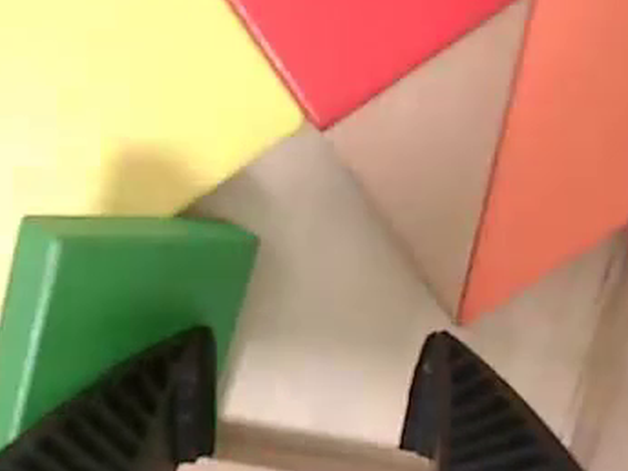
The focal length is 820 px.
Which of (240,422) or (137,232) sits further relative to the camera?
(240,422)

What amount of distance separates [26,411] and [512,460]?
0.06 metres

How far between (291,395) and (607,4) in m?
0.07

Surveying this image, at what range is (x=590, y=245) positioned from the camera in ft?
0.40

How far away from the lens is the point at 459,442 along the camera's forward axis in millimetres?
104

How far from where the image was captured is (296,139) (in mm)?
123

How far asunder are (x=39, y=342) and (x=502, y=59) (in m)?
0.07

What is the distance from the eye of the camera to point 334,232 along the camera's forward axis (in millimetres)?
127

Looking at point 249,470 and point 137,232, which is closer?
point 137,232

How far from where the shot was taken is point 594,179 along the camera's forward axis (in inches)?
4.67

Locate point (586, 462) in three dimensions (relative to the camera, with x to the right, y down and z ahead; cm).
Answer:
(4.2, 3.5, 12.9)

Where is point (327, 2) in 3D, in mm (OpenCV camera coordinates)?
(2, -32, 112)

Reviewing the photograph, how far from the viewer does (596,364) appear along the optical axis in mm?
130

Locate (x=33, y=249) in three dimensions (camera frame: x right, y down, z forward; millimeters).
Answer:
(-34, 2, 98)

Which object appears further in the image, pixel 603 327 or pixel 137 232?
pixel 603 327

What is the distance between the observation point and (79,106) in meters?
0.12

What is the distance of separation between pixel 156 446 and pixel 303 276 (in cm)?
3.6

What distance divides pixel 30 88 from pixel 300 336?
0.182 ft

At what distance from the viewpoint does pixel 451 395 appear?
113 mm

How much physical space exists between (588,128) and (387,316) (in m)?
0.04

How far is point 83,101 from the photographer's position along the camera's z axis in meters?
0.12
